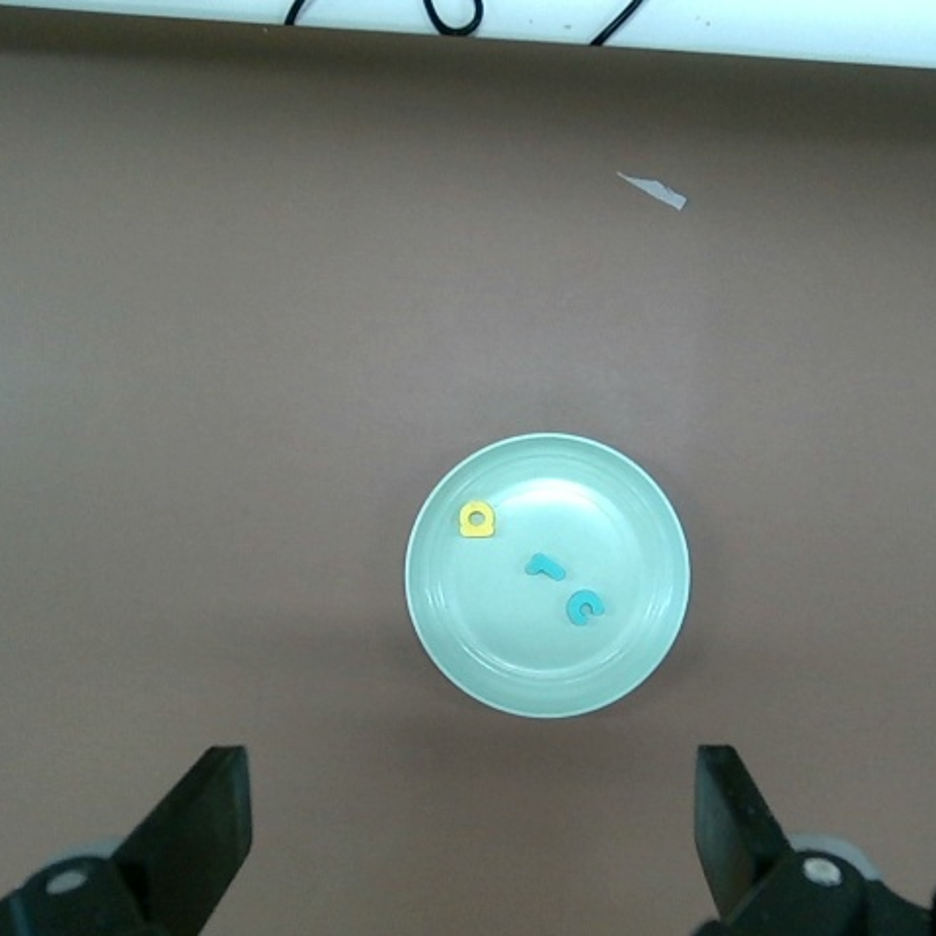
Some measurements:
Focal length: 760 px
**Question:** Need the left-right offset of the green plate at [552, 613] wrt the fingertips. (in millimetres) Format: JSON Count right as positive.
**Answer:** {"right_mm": 31}

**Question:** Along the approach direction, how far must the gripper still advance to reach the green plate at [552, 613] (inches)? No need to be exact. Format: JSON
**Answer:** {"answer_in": 15}

